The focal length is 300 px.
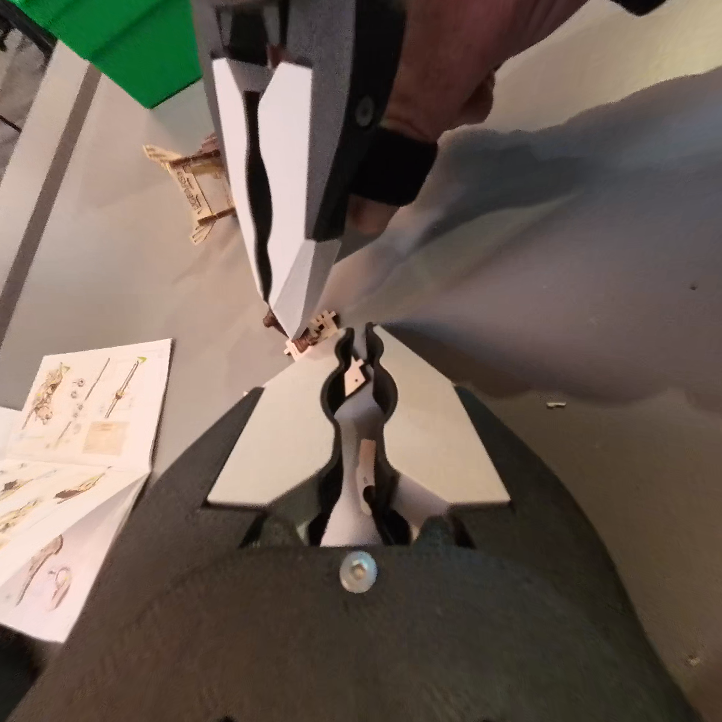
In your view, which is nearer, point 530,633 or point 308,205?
point 530,633

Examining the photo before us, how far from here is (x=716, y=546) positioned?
0.095 meters

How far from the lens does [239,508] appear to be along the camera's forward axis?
6.2cm

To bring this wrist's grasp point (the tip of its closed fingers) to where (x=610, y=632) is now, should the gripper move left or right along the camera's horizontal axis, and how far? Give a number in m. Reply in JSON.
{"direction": "right", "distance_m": 0.038}

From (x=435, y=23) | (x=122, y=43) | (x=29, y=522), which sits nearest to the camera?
(x=435, y=23)

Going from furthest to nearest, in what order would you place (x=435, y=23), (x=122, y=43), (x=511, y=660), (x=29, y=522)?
(x=122, y=43) > (x=29, y=522) > (x=435, y=23) > (x=511, y=660)

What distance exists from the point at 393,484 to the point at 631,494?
0.094 m

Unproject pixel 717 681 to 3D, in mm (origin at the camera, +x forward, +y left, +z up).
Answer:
(89, -104, -94)

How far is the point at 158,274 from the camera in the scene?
0.788 feet

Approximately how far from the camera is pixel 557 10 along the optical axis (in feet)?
0.277

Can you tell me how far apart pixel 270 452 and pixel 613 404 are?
12.3cm

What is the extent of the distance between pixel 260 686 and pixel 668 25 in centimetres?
26.1

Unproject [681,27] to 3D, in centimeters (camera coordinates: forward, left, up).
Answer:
(13.3, -14.0, 14.6)

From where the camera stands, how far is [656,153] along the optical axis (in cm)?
12.6

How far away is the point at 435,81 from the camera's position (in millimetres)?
87

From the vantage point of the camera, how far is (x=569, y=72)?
0.148 metres

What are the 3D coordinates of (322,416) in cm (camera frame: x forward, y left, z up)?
(8.5, 1.1, -1.5)

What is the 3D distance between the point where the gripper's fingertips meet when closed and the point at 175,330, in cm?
14.9

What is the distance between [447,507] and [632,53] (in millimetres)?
215

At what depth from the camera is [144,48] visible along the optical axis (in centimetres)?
25.7

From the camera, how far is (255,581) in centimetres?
4.8

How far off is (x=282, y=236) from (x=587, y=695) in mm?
123

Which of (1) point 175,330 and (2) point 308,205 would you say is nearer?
(2) point 308,205

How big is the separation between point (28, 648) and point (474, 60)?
0.385 m

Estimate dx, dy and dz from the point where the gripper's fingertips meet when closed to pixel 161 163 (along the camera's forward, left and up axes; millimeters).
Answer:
(30, 120, 103)

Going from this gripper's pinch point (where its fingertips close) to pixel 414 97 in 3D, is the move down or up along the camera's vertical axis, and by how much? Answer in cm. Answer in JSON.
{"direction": "up", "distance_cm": 6.2}

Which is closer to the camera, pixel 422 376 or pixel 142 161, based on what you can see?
pixel 422 376
